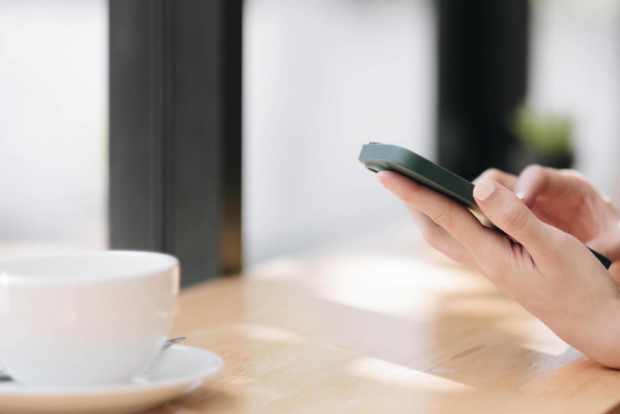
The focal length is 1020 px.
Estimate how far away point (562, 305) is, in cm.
57.7
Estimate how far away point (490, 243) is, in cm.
57.8
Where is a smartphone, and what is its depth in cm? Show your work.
Pixel: (426, 175)
Edge pixels: (364, 145), (609, 262)
Size in pixels = √((609 - 364)² + (262 - 145)²) = 272 px
Physical size ≈ 14.2 cm
Distance from the camera = focal length · physical size / size in pixels = 1020 · 14.2 / 272 = 53.2 cm
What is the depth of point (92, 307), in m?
0.45
